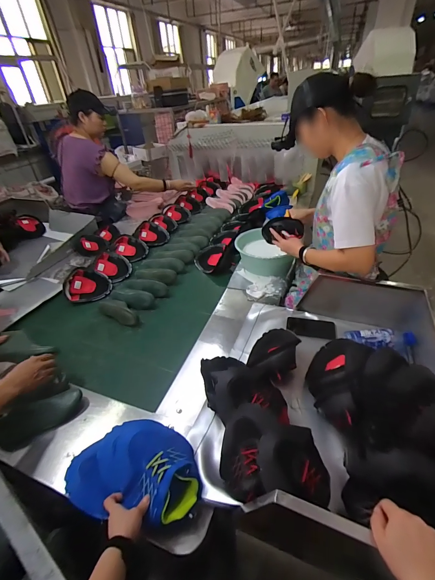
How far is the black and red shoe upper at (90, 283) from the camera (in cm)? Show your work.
Edges: (62, 286), (112, 286)
Real size: about 23.2 cm
Size in pixels = 112 - 62 = 50 px
Focal length: about 280 px
Distance from the camera = focal length * real size / size in pixels = 280 * 23.2 / 50 = 129.9 cm
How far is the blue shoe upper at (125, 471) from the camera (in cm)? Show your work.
Edges: (64, 477), (200, 477)
Real size: about 30.6 cm
Size in pixels = 200 - 64 = 136 px
Distance from the camera = focal length * real size / size in pixels = 280 * 30.6 / 136 = 63.0 cm
